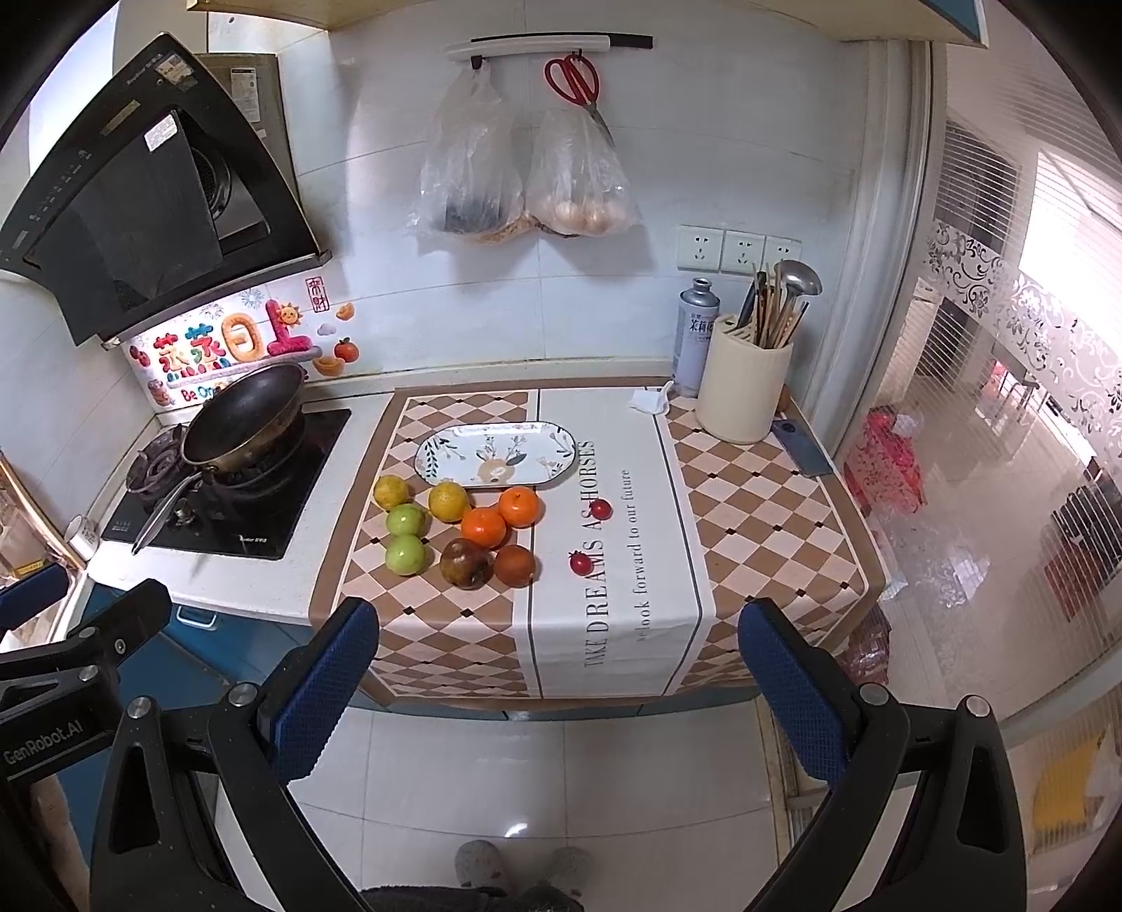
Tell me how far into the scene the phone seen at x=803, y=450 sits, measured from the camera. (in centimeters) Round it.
74 cm
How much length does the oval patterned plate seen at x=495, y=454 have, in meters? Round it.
0.29 m
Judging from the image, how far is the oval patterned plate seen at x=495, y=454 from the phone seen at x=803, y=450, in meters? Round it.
0.59 m
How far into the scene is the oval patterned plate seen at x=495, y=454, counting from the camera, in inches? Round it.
30 in
